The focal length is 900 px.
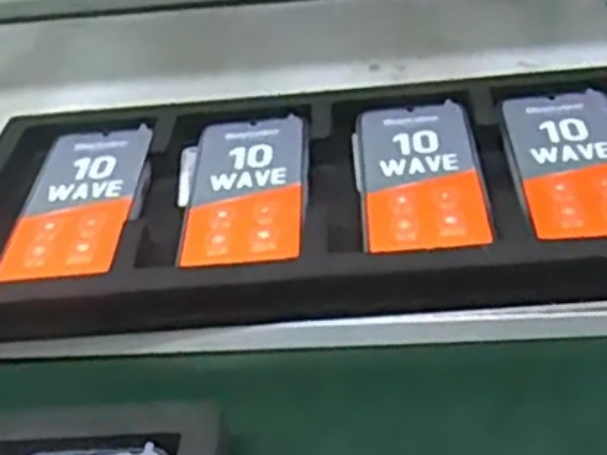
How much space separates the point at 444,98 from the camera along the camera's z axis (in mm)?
653

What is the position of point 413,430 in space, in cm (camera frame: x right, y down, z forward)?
(5.8, 10.6, 46.7)

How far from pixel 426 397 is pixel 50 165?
1.089ft

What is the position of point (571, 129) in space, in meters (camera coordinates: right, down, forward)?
(0.182, -0.067, 0.605)

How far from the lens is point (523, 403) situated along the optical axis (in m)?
0.47

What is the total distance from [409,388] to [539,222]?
0.430ft

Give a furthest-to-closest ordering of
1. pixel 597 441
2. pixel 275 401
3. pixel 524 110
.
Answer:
pixel 524 110, pixel 275 401, pixel 597 441

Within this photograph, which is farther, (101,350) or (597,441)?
(101,350)

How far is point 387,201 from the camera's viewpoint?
567 millimetres

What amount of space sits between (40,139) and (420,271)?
1.053ft

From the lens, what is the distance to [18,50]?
0.87 meters

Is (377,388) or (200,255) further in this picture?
(200,255)

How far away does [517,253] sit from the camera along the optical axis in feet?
1.66

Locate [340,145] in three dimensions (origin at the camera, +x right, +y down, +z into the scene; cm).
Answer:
(2.6, -5.9, 63.7)

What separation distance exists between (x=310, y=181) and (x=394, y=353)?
148mm

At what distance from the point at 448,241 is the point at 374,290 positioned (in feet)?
0.18

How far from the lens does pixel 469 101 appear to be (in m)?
0.64

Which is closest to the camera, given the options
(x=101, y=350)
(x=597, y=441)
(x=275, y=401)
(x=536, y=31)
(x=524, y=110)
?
(x=597, y=441)

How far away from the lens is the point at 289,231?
1.823 feet

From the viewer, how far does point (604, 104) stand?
2.054 ft

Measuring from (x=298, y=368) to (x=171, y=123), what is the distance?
239 mm

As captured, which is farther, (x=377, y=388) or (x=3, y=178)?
(x=3, y=178)

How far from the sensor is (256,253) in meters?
0.54
